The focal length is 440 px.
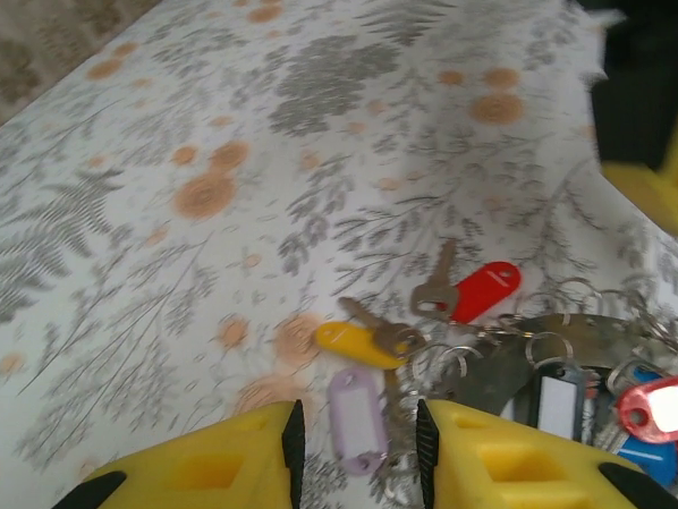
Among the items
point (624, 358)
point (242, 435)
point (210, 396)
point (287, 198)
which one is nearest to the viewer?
point (242, 435)

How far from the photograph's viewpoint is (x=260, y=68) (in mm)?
416

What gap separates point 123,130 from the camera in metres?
0.391

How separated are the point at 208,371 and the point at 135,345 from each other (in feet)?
0.165

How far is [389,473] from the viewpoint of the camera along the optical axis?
18.4 cm

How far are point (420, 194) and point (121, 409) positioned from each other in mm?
207

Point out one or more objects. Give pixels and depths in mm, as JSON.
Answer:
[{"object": "yellow-tagged key", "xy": [354, 341], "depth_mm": 215}, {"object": "lilac-tagged key", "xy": [356, 417], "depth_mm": 201}]

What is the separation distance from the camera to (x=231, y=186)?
1.044 ft

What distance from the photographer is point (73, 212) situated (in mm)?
332

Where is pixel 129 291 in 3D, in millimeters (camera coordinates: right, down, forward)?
(-128, 23, 273)

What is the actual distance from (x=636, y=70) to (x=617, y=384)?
0.122 metres

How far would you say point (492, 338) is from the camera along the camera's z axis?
0.200 metres

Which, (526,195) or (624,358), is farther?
(526,195)

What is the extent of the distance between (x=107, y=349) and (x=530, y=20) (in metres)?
0.421

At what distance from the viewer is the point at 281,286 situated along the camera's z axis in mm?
255

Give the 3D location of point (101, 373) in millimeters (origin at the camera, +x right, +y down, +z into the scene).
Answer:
(-129, 64, 240)

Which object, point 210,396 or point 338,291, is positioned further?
point 338,291

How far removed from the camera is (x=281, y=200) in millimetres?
300
